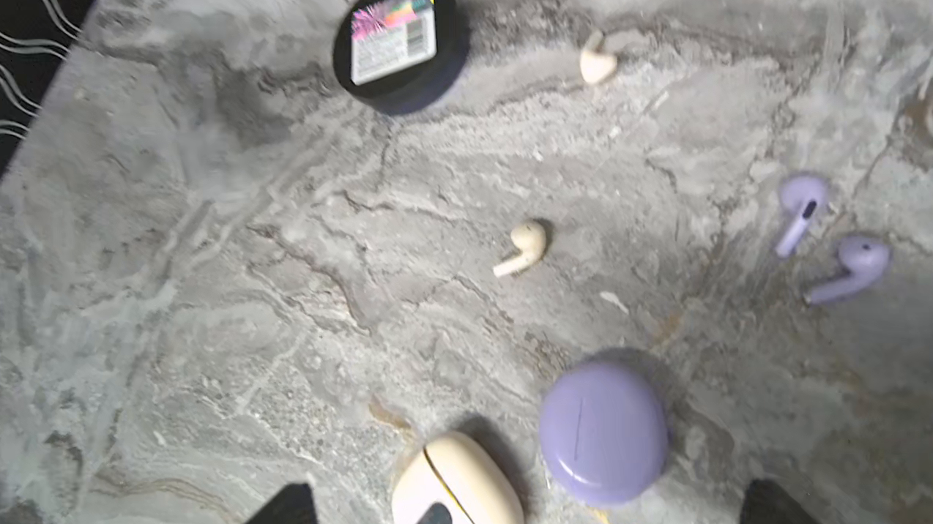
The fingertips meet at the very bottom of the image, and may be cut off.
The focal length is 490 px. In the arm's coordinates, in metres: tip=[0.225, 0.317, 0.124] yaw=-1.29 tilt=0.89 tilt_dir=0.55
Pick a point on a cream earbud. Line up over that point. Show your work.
Cream earbud: pixel (527, 236)
Where the gripper would land: (618, 481)
Offset right in the image ≈ -0.037 m
Offset up in the image ≈ 0.096 m
Image right, in the arm's axes = (cos(yaw), sin(yaw)) = (cos(-1.29), sin(-1.29)) = (0.277, -0.961)
Image up, in the arm's axes = (-sin(yaw), cos(yaw)) = (0.961, 0.277)
Move = offset right * image right + offset up * image up = -0.037 * (0.277, -0.961) + 0.096 * (0.961, 0.277) = (0.082, 0.062) m
Target = tip + move = (0.225, 0.317) + (0.082, 0.062) = (0.307, 0.379) m
Length of the move = sqrt(0.082^2 + 0.062^2) = 0.103 m
Lined up before the move (within 0.02 m)? 0.103 >= 0.02, so no
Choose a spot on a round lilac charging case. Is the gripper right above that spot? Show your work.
Round lilac charging case: pixel (600, 413)
Where the gripper would land: (618, 481)
Offset right in the image ≈ -0.005 m
Offset up in the image ≈ 0.022 m
Image right, in the arm's axes = (cos(yaw), sin(yaw)) = (cos(-1.29), sin(-1.29)) = (0.277, -0.961)
Image up, in the arm's axes = (-sin(yaw), cos(yaw)) = (0.961, 0.277)
Move = offset right * image right + offset up * image up = -0.005 * (0.277, -0.961) + 0.022 * (0.961, 0.277) = (0.020, 0.011) m
Target = tip + move = (0.225, 0.317) + (0.020, 0.011) = (0.245, 0.328) m
Length of the move = sqrt(0.020^2 + 0.011^2) = 0.023 m
Lined up (within 0.02 m)? 0.023 >= 0.02, so no
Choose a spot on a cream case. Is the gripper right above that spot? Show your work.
Cream case: pixel (459, 519)
Where the gripper would land: (618, 481)
Offset right in the image ≈ -0.061 m
Offset up in the image ≈ -0.014 m
Image right, in the arm's axes = (cos(yaw), sin(yaw)) = (cos(-1.29), sin(-1.29)) = (0.277, -0.961)
Image up, in the arm's axes = (-sin(yaw), cos(yaw)) = (0.961, 0.277)
Move = offset right * image right + offset up * image up = -0.061 * (0.277, -0.961) + (-0.014) * (0.961, 0.277) = (-0.030, 0.055) m
Target = tip + move = (0.225, 0.317) + (-0.030, 0.055) = (0.195, 0.372) m
Length of the move = sqrt((-0.030)^2 + 0.055^2) = 0.063 m
Lined up (within 0.02 m)? 0.063 >= 0.02, so no
